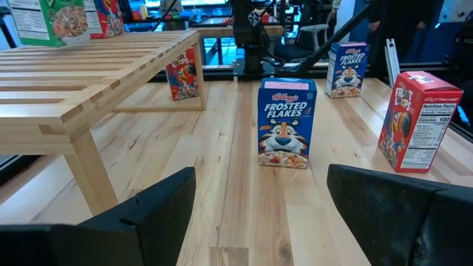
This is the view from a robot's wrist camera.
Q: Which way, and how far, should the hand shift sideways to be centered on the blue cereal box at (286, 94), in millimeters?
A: That's 52 mm right.
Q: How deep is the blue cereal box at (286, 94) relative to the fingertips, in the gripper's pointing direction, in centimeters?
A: 21.7 cm more.
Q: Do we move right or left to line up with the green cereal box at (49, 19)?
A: Pretty sure it's left.
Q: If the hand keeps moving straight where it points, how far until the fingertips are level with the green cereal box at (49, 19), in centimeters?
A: Roughly 22.5 cm ahead of the tips.
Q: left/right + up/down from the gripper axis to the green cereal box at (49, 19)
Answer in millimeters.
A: Shift 244 mm left and 90 mm up.
